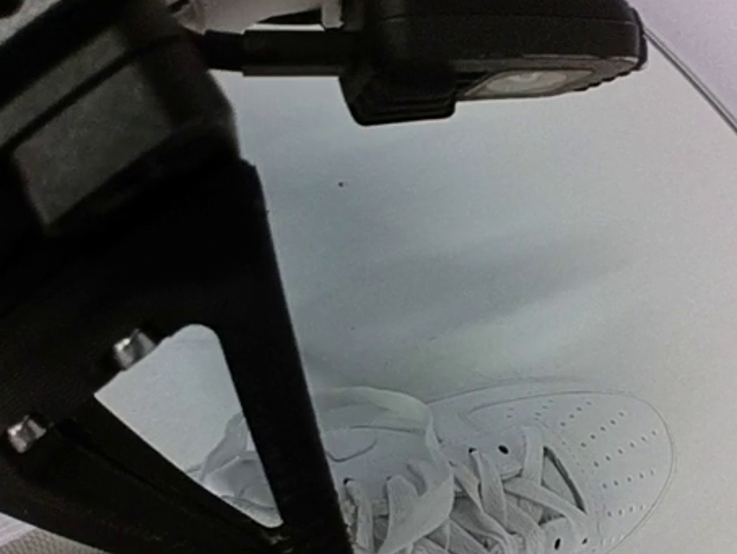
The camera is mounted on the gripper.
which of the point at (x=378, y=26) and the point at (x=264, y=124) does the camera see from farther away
the point at (x=264, y=124)
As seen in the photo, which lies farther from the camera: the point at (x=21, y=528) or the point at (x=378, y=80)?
the point at (x=21, y=528)
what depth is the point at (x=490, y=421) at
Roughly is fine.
20 cm
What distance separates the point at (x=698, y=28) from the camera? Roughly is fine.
48 cm
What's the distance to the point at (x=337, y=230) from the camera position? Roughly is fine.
31 cm
